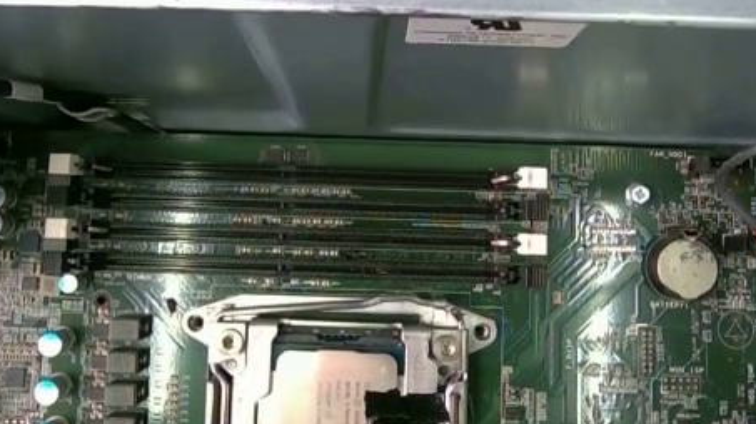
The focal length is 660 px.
the board depth from viewpoint - 21.7 centimetres
the cpu distance from lens - 20.7 centimetres
the round coin battery grip opening - 2.4 centimetres
estimated depth of the cover - 21.1 centimetres
